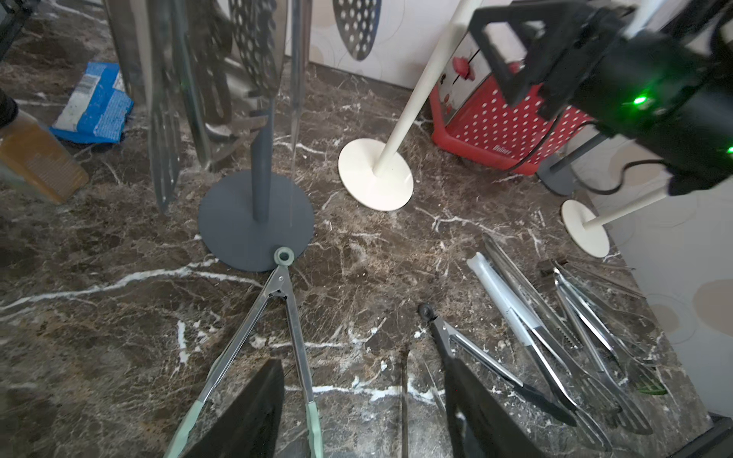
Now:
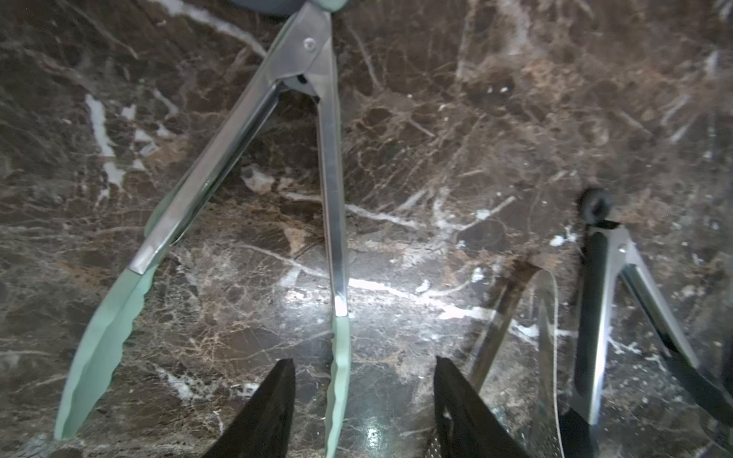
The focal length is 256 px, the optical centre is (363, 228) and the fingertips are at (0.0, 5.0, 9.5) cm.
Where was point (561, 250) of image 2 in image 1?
[421, 339]
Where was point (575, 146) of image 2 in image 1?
[404, 288]
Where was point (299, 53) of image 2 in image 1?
[277, 282]
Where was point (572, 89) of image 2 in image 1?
[392, 267]
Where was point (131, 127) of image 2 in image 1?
[196, 331]
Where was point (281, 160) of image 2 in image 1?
[269, 328]
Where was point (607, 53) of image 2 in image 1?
[400, 251]
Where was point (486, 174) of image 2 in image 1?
[369, 310]
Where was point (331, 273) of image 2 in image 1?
[302, 386]
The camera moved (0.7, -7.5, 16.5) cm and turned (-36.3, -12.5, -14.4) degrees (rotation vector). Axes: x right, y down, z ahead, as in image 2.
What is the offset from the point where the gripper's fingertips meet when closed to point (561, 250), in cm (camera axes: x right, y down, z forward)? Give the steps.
In image 1: (421, 339)
Lens distortion: small, but non-square pixels can throw off triangulation
Depth by eye ≈ 18.3 cm
Right of the camera = (x − centre x) × depth ÷ focal length = (561 − 363) × 18.3 ÷ 256 = 14.2 cm
Down from the camera = (y − centre y) × depth ÷ focal length = (250 − 228) × 18.3 ÷ 256 = 1.6 cm
From the fingertips = (right, down, depth) − fingertips = (14.2, 1.6, 18.3) − (0.0, 5.0, 9.5) = (14.2, -3.4, 8.8) cm
Is that point where the fingertips would close? no
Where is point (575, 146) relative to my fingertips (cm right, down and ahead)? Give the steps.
In image 1: (404, 288)
Lens distortion: small
Without the rotation = (404, 288) rotated by (36.3, 12.5, 14.4) degrees = (473, 136)
Shift in x = 473 − 575 = -102 px
Pixels from centre = 473 − 363 = 110 px
Depth = (focal length × move right − pixels from centre × move ahead) ÷ shift = (256 × 0.7 − 110 × 16.5) ÷ (-102) = (179.2 − 1815) ÷ (-102) = -1635.8 ÷ (-102) = 16.0 cm
Right of the camera ≈ 13.3 cm
Down from the camera ≈ -4.9 cm
From the fingertips = (right, down, depth) − fingertips = (13.3, -4.9, 16.0) − (0.0, 5.0, 9.5) = (13.3, -9.9, 6.5) cm
Is that point where the fingertips would close? no
